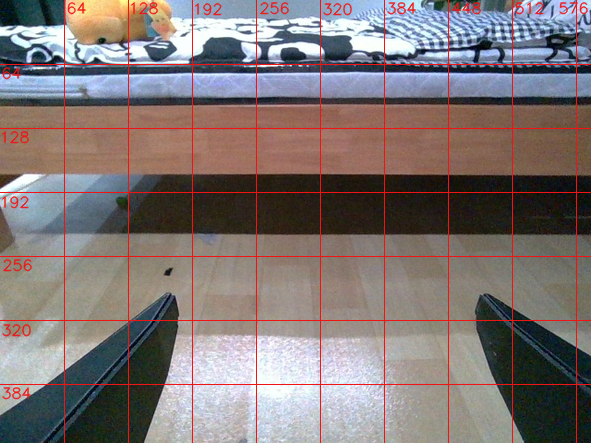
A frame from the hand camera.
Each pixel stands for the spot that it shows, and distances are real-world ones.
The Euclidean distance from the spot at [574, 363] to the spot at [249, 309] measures 84.6 cm.
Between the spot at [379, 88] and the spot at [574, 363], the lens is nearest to the spot at [574, 363].
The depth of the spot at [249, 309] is 88.3 cm.
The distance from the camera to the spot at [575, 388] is 7.0 cm.
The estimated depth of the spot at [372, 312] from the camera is 87.3 cm.
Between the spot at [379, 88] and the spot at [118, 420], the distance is 85.6 cm.
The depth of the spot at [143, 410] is 8.3 cm.
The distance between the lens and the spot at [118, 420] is 7.4 cm.
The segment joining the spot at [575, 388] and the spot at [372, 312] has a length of 83.2 cm.
